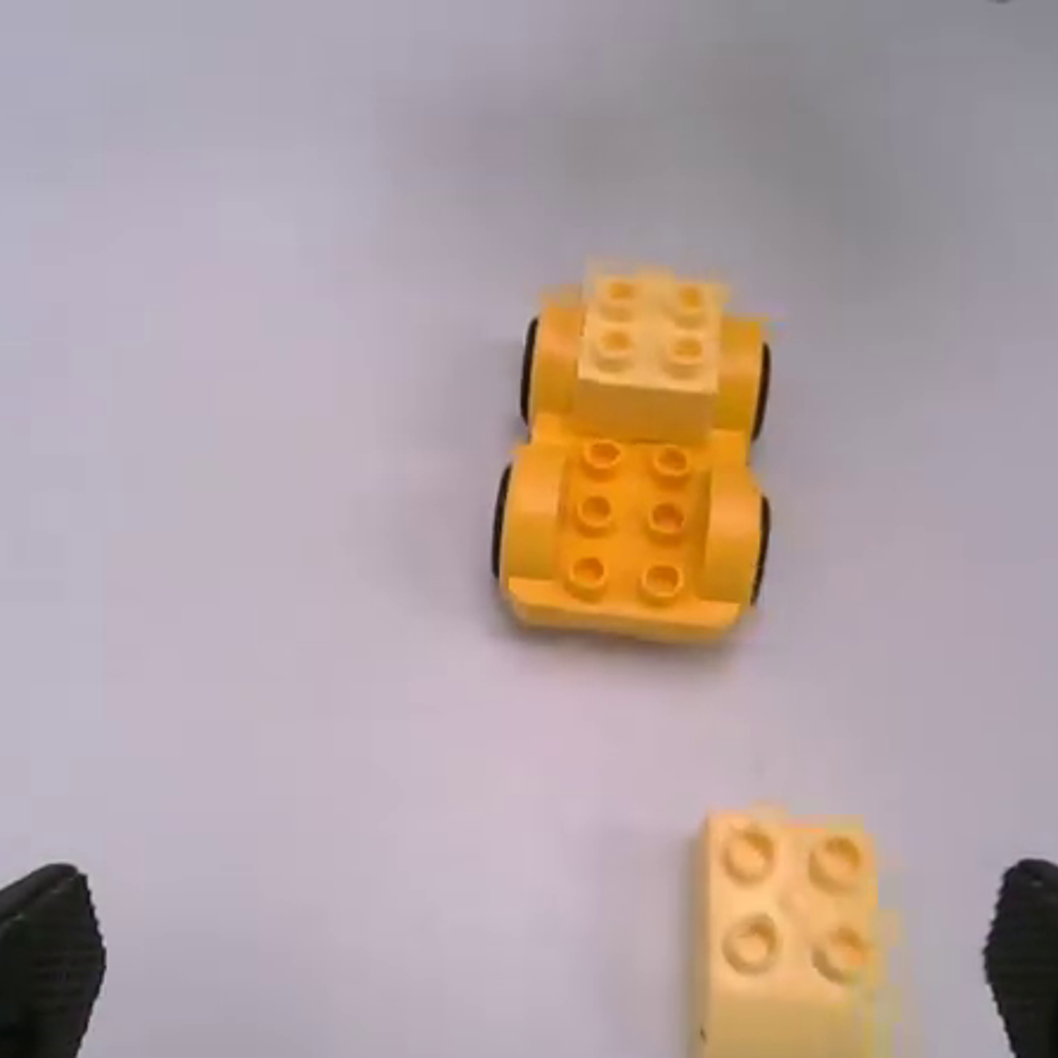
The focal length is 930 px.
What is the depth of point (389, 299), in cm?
27.1
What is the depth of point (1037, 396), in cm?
25.6
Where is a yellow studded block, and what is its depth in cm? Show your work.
Position in the image: (789, 1023)
Edge pixels: (694, 955), (881, 955)
Apparent size = 881 - 694 = 187 px
True size ≈ 3.3 cm
Depth = focal length * true size / apparent size = 930 * 3.3 / 187 = 16.4 cm
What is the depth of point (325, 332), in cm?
26.5
